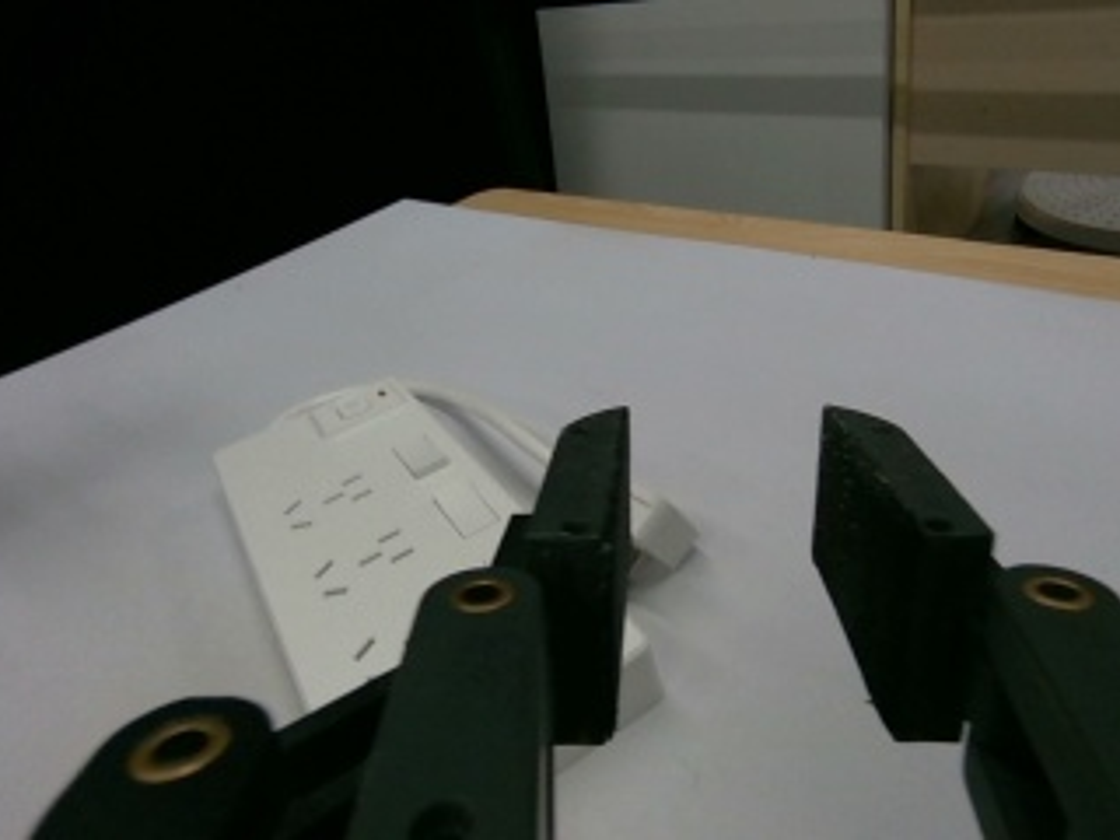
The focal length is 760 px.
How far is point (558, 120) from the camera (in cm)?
160.2
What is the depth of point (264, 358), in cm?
45.1
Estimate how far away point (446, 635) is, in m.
0.064
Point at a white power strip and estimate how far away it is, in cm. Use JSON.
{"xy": [369, 509], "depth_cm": 27.6}
